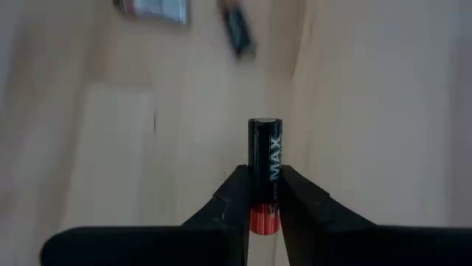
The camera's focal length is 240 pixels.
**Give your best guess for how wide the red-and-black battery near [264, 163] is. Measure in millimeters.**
About 11 mm, judging by the image.

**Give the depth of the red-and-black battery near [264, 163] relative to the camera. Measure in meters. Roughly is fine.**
It's 0.09 m away.

